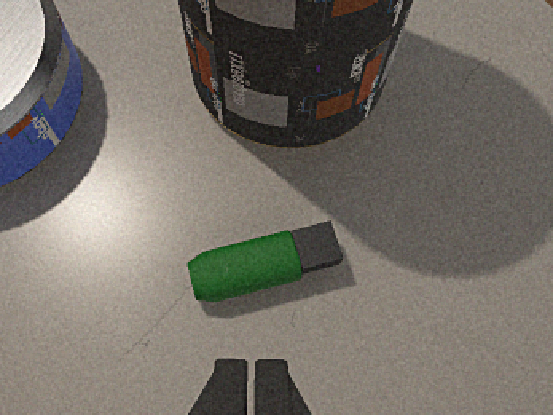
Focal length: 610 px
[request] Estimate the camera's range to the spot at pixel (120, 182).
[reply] The depth is 21.6 cm.
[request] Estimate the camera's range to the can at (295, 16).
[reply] The depth is 15.2 cm.
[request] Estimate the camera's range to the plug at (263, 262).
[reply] The depth is 19.2 cm.
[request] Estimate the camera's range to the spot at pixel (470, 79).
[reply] The depth is 23.5 cm.
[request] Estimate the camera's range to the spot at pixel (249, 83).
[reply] The depth is 18.4 cm.
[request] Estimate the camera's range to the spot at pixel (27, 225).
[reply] The depth is 20.9 cm.
